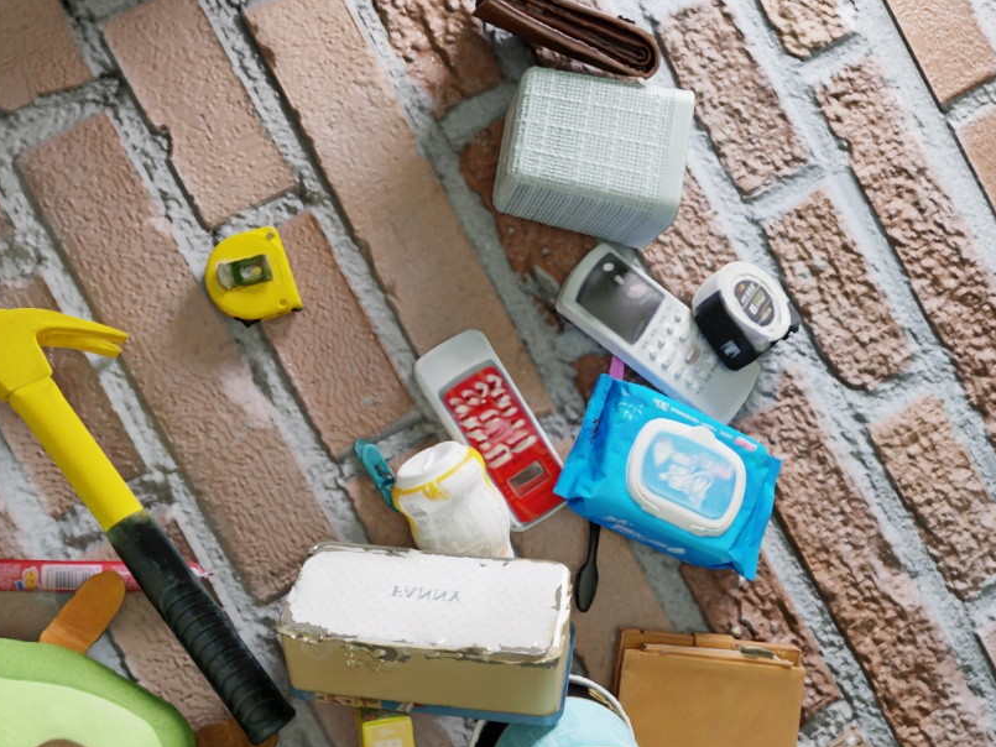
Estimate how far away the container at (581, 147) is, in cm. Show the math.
Edges: (502, 140), (684, 172)
Real size ~ 12.3 cm
Apparent size = sqrt((684 - 502)**2 + (172 - 140)**2) = 185 px
Focal length ~ 1140 px
Depth = focal length * real size / apparent size = 1140 * 12.3 / 185 = 75.8 cm
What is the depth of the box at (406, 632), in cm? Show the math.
Edges: (278, 619), (573, 645)
Real size ~ 17.8 cm
Apparent size = sqrt((573 - 278)**2 + (645 - 619)**2) = 296 px
Depth = focal length * real size / apparent size = 1140 * 17.8 / 296 = 68.6 cm
